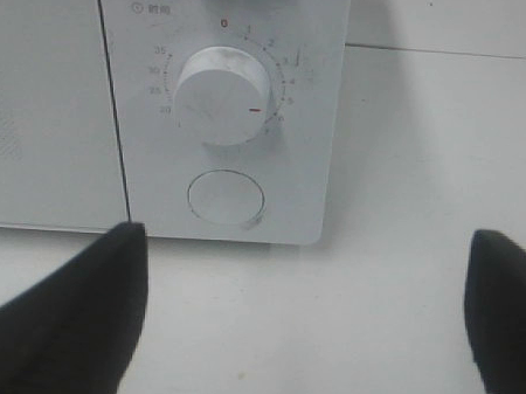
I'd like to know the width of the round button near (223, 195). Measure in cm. Around 3.5 centimetres.
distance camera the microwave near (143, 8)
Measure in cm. Around 22.0 centimetres.
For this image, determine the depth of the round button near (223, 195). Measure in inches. Around 10.7 inches.
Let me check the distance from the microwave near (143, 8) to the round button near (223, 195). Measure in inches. Around 3.8 inches.
